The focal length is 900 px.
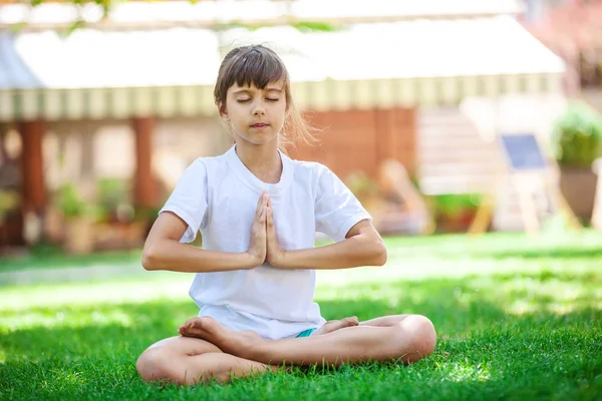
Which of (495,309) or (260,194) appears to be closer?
(260,194)

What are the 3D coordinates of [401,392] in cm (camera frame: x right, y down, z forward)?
(37, 70, 327)

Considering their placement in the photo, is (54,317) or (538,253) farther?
(538,253)

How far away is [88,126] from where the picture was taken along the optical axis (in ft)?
51.9

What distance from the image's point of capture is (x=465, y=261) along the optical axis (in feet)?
32.2

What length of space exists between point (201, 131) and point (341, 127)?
253 cm

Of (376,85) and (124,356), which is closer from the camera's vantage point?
(124,356)

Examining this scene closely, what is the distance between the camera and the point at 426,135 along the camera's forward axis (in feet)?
57.5

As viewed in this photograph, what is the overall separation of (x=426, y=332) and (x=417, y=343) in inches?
2.5

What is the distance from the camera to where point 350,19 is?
15234mm

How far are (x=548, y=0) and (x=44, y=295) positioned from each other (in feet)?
50.6

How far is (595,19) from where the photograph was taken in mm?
20219

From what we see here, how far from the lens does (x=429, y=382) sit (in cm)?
338

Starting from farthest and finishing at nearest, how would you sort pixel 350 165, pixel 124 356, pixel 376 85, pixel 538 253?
pixel 350 165 > pixel 376 85 > pixel 538 253 > pixel 124 356

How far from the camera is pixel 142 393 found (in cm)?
348

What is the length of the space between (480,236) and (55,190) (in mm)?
7280

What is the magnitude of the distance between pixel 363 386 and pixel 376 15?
40.6 ft

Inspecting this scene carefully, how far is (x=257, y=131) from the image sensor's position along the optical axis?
389 centimetres

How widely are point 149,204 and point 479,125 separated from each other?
6.74m

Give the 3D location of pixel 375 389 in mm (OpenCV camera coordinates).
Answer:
(273, 692, 3289)

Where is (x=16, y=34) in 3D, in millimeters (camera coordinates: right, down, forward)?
(-4564, -2664, 14430)

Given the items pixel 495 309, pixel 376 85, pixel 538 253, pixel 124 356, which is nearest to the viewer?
pixel 124 356

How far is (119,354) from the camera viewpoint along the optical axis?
4855 mm
